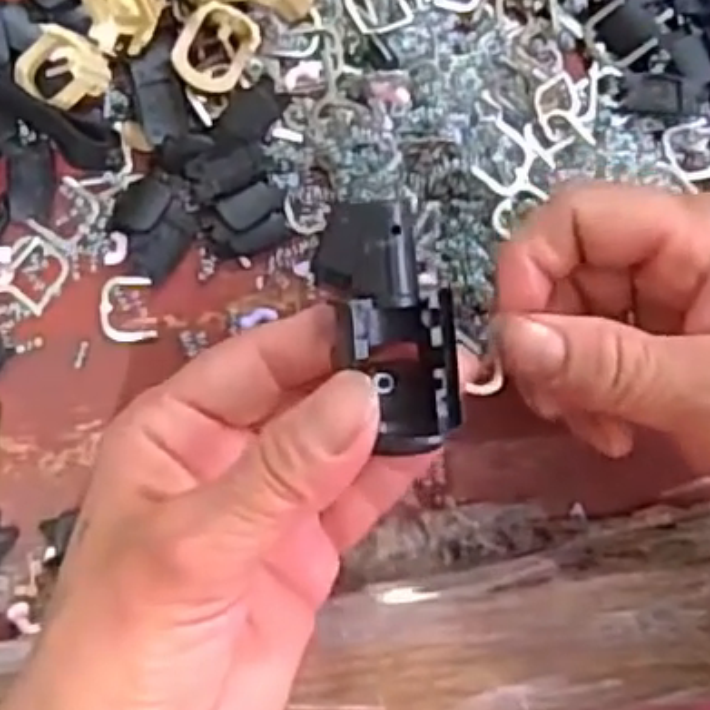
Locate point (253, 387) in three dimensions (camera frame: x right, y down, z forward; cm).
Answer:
(-2.4, 0.7, 24.0)

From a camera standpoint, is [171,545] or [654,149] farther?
[654,149]

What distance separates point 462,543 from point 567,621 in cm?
3.3

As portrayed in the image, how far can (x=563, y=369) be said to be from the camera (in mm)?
241

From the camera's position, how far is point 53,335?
0.29 m

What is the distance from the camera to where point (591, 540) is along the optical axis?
30.3 centimetres

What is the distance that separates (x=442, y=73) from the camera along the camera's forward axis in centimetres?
29.7

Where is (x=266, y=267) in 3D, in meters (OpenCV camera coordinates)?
(-0.026, -0.026, 0.299)

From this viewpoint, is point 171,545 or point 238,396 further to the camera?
point 238,396

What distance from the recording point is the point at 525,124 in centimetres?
30.2

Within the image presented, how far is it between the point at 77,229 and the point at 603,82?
168mm

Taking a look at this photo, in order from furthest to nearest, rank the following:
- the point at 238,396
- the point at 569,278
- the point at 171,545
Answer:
1. the point at 569,278
2. the point at 238,396
3. the point at 171,545

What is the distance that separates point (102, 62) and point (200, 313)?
0.262 feet

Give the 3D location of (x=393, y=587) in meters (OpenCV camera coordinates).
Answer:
(0.009, 0.061, 0.289)

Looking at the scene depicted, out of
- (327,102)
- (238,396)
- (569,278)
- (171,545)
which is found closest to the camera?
(171,545)

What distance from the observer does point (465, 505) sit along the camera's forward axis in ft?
1.00

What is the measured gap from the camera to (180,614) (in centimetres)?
21.1

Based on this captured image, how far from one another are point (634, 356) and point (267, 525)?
0.295ft

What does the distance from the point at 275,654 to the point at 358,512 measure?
3.9 cm

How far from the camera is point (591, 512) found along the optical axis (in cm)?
31.4

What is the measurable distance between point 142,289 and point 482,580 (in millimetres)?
123

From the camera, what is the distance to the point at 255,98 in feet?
0.95
